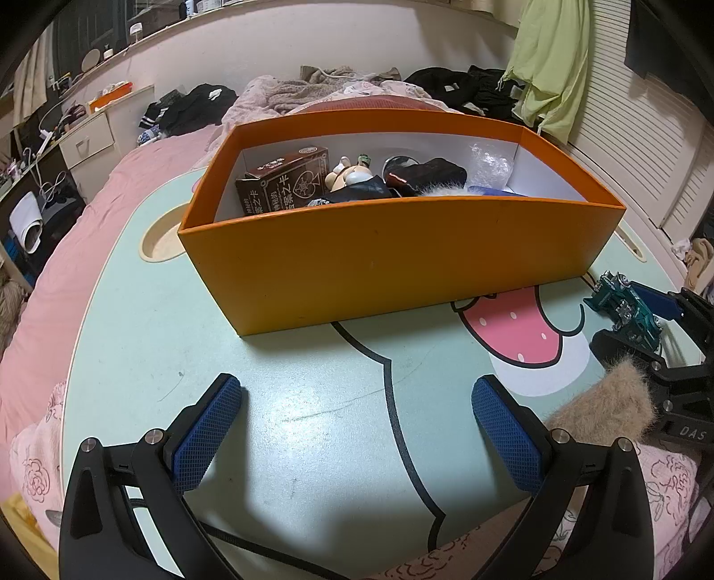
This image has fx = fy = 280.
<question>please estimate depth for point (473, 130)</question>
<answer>That's 7.7 inches.</answer>
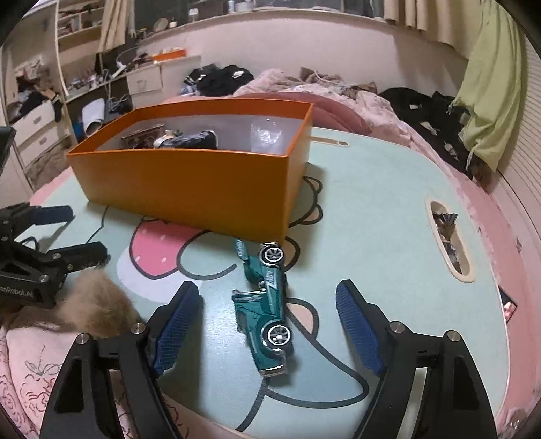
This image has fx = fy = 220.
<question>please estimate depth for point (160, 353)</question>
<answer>That's 2.4 inches.</answer>
